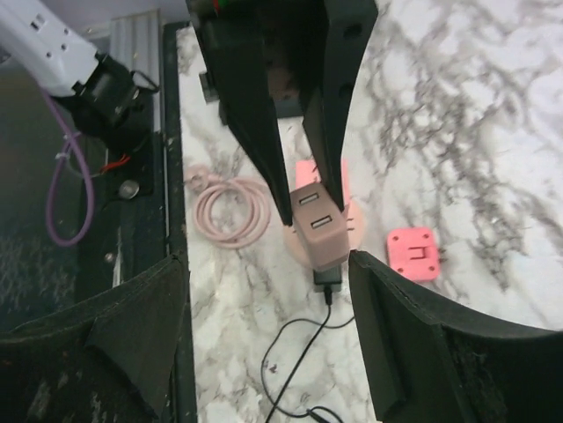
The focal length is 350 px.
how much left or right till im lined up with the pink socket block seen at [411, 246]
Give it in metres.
About 0.161 metres to the right.
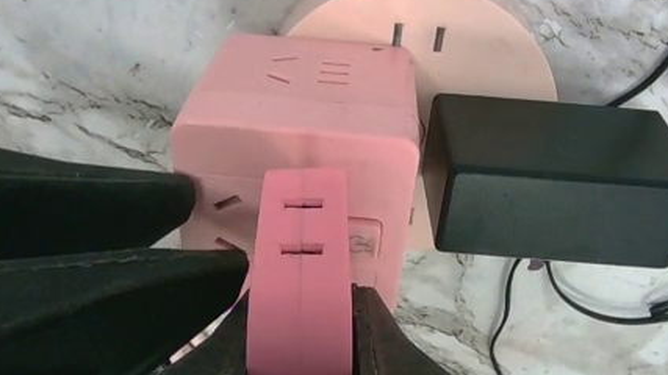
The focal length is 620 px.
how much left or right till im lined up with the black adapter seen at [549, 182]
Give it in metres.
About 0.061 metres to the right.
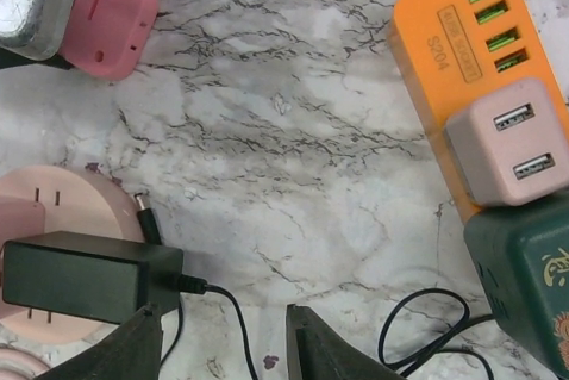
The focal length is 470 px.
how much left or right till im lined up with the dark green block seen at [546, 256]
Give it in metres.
About 0.102 metres to the right.
